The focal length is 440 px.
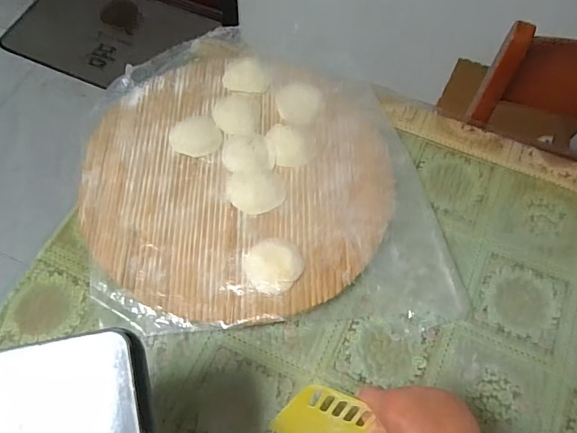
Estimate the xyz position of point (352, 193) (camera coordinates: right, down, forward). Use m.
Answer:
(0.082, -0.026, 0.572)

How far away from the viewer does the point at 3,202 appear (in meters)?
1.540

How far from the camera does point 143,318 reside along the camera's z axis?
48.7 centimetres

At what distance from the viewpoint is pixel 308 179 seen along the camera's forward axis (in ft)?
1.908

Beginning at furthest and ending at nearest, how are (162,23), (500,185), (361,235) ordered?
(162,23) → (500,185) → (361,235)

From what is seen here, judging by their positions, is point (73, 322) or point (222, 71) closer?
point (73, 322)

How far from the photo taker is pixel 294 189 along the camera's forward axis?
22.60 inches

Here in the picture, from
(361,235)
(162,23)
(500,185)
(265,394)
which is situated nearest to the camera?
(265,394)

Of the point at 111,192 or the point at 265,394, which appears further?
the point at 111,192

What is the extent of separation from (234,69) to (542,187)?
456mm

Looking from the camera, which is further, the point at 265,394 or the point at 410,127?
the point at 410,127

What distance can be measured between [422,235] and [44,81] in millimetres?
1635

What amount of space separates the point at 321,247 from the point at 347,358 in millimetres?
135

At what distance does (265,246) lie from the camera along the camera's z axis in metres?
0.517

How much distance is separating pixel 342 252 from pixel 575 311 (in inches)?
11.29

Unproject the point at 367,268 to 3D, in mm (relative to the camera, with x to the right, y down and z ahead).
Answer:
(94, 65, 524)

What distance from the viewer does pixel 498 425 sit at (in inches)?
18.15

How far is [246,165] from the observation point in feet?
1.897

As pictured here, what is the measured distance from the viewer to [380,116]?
0.629m

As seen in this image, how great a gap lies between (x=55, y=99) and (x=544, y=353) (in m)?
1.772

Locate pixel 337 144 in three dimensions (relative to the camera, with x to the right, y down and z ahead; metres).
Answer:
(0.066, -0.092, 0.607)

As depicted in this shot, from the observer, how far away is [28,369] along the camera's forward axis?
28.8 cm

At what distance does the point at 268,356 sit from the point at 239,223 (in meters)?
0.166
